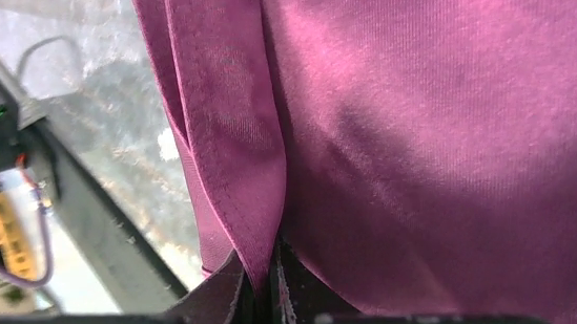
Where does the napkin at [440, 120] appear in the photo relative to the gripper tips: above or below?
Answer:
above
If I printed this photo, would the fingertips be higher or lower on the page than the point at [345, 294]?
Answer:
higher
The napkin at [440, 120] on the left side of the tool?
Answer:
no
